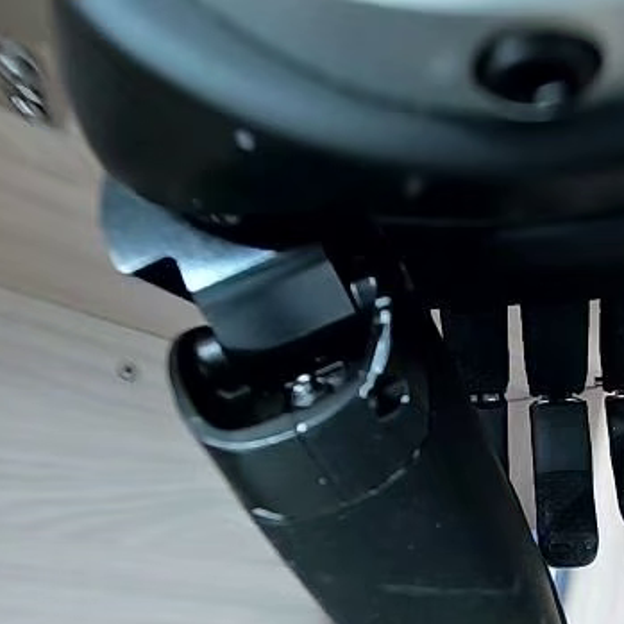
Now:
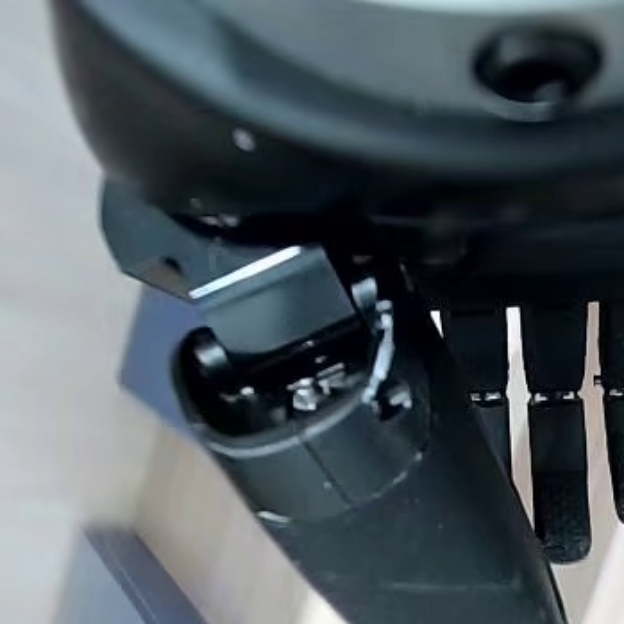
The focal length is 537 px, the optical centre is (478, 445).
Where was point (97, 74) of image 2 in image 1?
on the gripper
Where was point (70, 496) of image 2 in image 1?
out of view
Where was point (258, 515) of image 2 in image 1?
on the gripper
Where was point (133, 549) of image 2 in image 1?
out of view
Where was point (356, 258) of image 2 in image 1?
on the gripper
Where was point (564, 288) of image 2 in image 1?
on the gripper
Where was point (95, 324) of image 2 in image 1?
out of view
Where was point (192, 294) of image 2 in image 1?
on the gripper
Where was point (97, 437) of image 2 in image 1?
out of view
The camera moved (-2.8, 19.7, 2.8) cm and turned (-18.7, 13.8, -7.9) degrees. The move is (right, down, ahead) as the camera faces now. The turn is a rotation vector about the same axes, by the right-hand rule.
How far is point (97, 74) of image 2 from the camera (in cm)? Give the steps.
In image 1: it moves with the camera, so can't triangulate
Depth by eye: about 4.2 cm
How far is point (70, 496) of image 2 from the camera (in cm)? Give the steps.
In image 1: out of view, so can't triangulate
Depth by eye: about 41.9 cm
